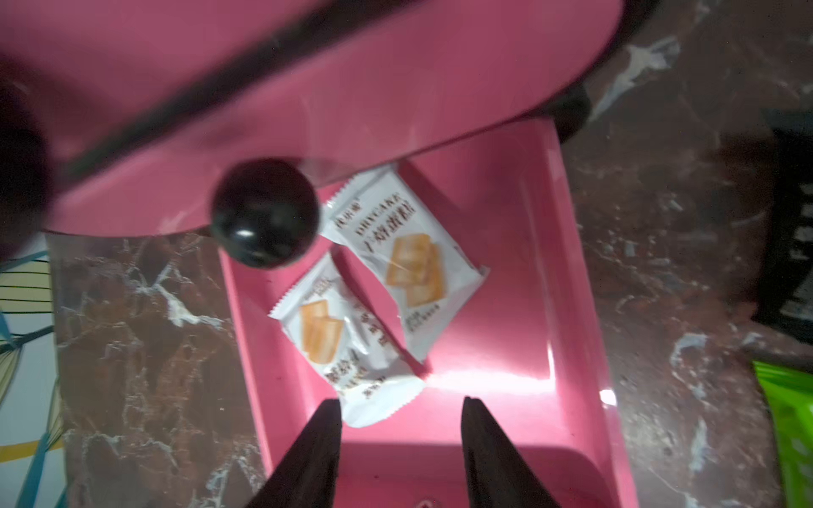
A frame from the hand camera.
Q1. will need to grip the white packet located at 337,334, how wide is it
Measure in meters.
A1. 0.043 m.

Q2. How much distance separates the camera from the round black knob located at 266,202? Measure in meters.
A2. 0.075 m.

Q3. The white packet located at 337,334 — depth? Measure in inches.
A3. 6.0 in.

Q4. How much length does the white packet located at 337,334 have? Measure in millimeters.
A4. 87 mm.

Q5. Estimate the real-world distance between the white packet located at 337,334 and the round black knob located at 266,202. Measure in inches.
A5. 3.7 in.

